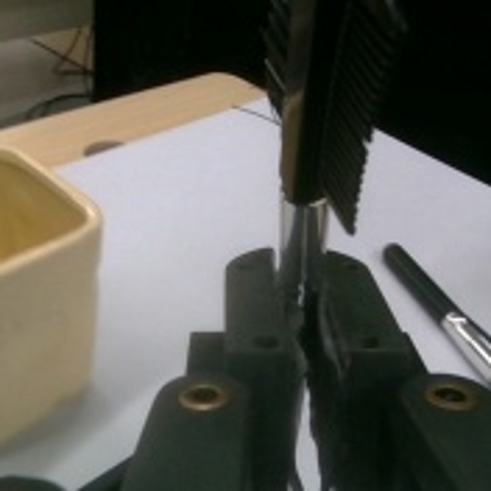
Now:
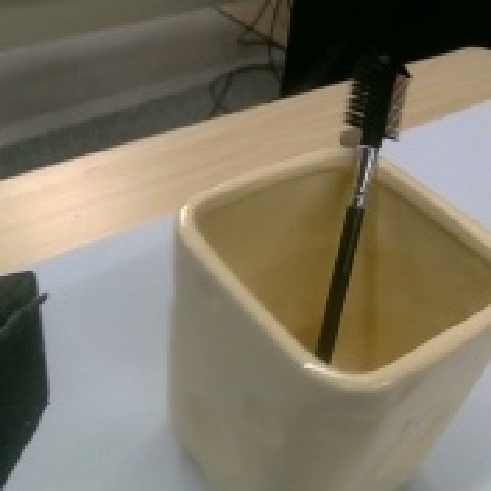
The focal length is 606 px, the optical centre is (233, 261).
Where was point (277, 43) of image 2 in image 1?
[90, 72]
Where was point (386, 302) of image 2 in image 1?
hidden
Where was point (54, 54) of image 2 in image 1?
out of view
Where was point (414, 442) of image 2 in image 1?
[47, 347]
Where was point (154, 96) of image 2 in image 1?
out of view
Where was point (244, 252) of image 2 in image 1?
out of view
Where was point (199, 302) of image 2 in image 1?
out of view
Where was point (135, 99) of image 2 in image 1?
out of view
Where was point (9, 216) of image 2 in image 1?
out of view
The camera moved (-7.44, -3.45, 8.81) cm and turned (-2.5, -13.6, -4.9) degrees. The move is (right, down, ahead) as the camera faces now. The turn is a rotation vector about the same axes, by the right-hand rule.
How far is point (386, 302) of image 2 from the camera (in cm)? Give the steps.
Same point in image 1: hidden, so can't triangulate
Estimated depth ~ 22.0 cm
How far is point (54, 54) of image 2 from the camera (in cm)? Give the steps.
Same point in image 1: out of view, so can't triangulate
Estimated depth ~ 174.7 cm
